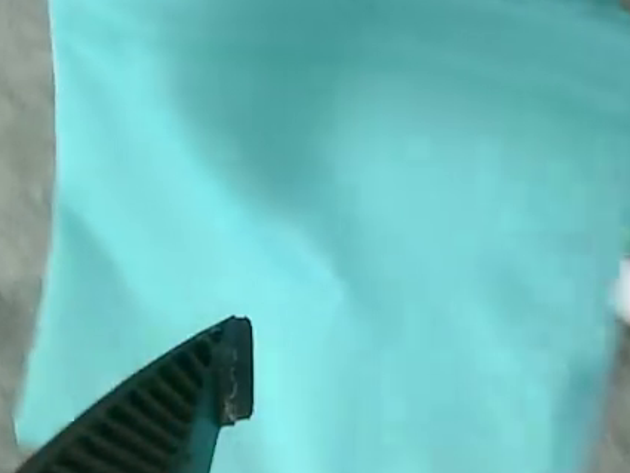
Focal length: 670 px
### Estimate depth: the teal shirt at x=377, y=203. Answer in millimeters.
176 mm.

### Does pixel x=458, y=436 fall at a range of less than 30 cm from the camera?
Yes.

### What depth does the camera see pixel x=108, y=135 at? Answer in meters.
0.182 m.

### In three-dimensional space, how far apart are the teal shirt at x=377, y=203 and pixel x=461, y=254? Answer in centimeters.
2.6 cm.

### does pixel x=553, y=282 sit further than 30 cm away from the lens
No.

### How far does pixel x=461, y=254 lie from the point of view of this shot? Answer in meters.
0.177 m.

